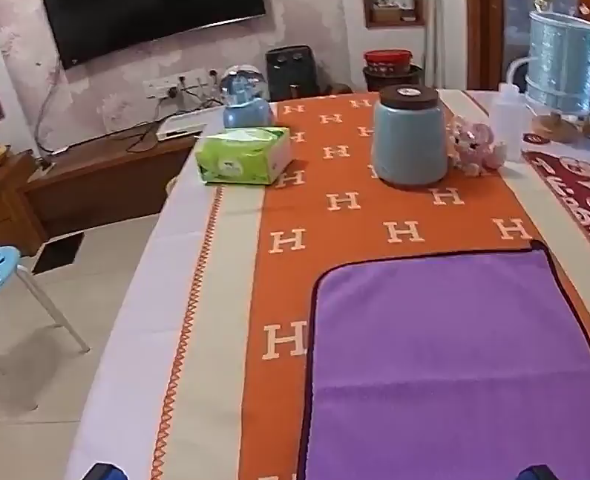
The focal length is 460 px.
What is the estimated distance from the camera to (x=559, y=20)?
27.67 inches

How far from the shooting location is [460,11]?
179.4cm

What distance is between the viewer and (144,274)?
1.971 ft

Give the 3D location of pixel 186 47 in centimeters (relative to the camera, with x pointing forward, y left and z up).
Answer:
(219.7, 55.8, 102.1)

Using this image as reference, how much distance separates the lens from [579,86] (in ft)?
2.325

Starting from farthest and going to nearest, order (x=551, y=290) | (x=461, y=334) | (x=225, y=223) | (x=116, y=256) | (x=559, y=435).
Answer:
(x=116, y=256)
(x=225, y=223)
(x=551, y=290)
(x=461, y=334)
(x=559, y=435)

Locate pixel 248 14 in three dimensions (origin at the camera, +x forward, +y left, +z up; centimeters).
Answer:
(206.1, 23.4, 112.7)

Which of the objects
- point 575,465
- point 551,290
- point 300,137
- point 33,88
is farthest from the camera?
point 33,88

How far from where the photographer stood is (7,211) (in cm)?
212.7

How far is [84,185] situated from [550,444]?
7.760 ft

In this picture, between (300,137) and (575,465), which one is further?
(300,137)

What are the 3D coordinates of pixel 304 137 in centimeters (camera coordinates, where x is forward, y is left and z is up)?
(89.4, -1.8, 20.5)

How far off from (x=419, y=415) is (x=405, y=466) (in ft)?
0.169

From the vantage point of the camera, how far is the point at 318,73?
2268 mm

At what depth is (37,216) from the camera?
230.9 cm

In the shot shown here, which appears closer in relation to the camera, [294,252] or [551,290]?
[551,290]

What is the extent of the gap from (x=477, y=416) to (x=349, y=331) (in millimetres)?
155

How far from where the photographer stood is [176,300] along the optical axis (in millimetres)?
542

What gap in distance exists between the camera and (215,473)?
0.345m

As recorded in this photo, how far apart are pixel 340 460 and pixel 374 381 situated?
8.6 centimetres

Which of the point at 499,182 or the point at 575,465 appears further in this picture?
the point at 499,182

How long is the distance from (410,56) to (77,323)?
1.824m

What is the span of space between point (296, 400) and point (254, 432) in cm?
5.0
